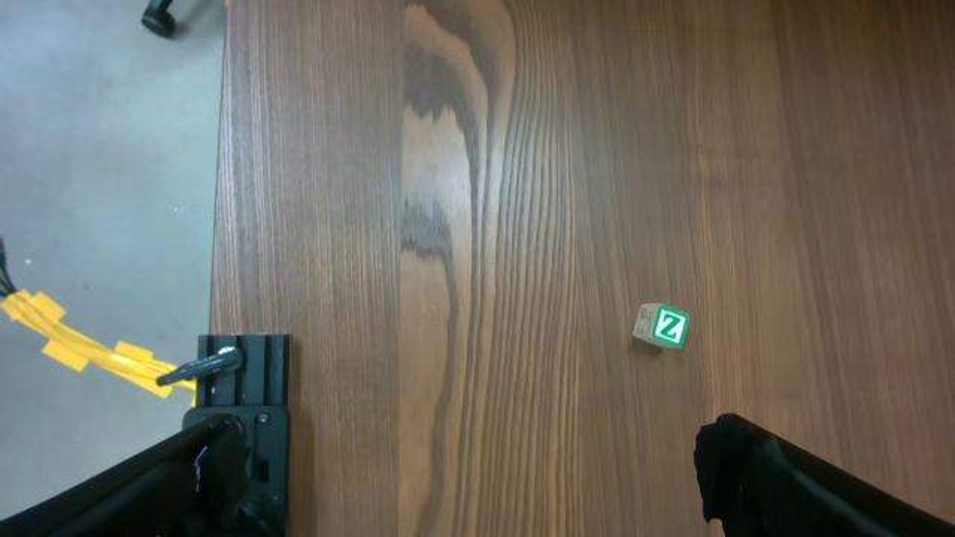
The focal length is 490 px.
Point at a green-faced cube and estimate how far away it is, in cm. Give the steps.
Pixel: (661, 325)
Edges: (637, 317), (685, 332)
Apparent span = sqrt((685 - 637)^2 + (332 - 317)^2) = 50 px
Physical span: about 4.0 cm
Distance from the camera = focal length * physical span / apparent span = 490 * 4.0 / 50 = 39.2 cm
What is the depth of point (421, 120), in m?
0.415
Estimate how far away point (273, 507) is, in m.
0.331
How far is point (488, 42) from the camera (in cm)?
43.4
